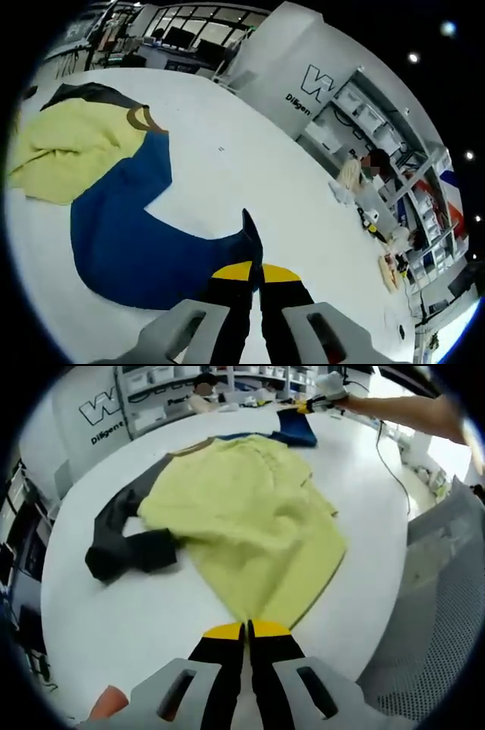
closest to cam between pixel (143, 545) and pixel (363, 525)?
pixel (143, 545)

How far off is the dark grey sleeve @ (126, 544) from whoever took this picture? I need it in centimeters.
14.1 cm

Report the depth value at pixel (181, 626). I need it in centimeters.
12.0 cm

